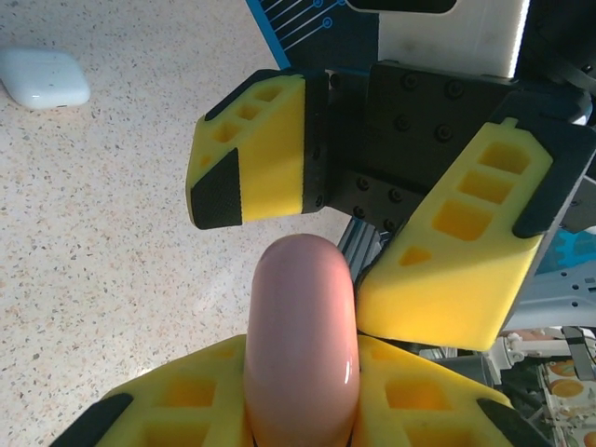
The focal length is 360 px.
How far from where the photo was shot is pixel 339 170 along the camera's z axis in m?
0.165

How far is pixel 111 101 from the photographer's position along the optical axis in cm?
33.4

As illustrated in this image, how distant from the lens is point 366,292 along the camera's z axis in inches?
2.96

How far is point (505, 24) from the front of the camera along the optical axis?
0.110 m

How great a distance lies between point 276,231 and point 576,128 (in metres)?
0.415

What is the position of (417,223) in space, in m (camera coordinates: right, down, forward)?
(0.027, 0.000, 0.082)

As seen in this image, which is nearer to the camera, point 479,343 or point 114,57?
point 479,343

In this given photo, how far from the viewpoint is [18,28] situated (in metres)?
0.283

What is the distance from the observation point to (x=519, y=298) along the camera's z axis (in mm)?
86

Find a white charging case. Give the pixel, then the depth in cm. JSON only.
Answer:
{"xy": [42, 76], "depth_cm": 26.7}

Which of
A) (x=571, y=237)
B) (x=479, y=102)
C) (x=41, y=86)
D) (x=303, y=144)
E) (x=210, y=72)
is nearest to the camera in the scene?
(x=479, y=102)

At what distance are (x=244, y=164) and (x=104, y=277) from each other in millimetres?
223

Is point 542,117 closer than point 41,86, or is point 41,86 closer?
point 542,117

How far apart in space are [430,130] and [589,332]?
84.4cm

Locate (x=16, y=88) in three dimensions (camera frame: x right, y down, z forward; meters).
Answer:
(-0.202, -0.097, 0.257)

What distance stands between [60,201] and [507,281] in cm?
30.1

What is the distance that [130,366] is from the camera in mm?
284

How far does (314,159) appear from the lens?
6.05 inches
